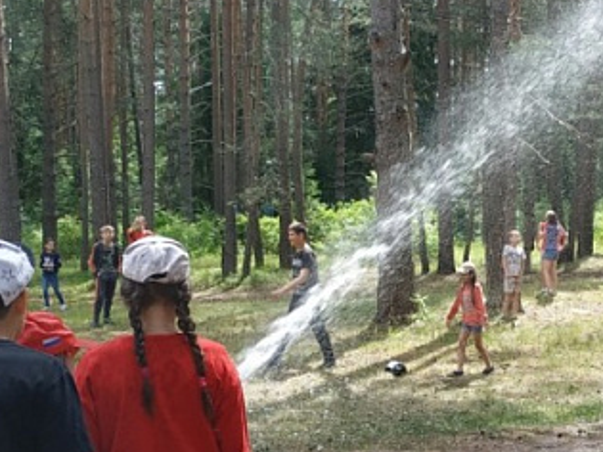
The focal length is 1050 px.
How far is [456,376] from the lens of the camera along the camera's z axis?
13.3 m

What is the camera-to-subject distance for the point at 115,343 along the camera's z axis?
11.6ft

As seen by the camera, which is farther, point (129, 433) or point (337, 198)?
point (337, 198)

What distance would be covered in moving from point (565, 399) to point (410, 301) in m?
5.36

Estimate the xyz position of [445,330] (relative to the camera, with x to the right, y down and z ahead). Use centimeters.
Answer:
(226, 164, 1634)

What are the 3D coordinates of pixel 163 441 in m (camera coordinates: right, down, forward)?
(-0.45, 0.70, 3.45)

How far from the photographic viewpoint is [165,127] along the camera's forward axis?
47.2m

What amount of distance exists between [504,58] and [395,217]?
4158 millimetres

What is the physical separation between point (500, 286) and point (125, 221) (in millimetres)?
19946

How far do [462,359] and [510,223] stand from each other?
21.3 ft

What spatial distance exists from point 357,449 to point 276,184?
18316 mm

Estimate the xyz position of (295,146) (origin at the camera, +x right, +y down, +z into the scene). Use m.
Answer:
(-0.16, -2.52, 33.46)

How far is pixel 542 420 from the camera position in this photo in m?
10.8

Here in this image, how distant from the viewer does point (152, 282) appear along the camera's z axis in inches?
139

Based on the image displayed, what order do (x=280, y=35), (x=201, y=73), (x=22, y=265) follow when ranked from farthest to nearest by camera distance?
1. (x=201, y=73)
2. (x=280, y=35)
3. (x=22, y=265)

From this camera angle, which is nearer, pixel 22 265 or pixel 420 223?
pixel 22 265

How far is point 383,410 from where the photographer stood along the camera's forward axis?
11430 millimetres

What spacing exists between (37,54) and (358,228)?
2316 cm

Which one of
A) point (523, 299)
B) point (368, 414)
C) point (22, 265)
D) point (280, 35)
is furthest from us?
point (280, 35)

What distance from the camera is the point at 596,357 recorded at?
14.5 metres

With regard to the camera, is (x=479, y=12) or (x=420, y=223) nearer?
(x=420, y=223)

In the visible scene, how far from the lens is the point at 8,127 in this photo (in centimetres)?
1567

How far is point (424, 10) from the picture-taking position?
29257 millimetres
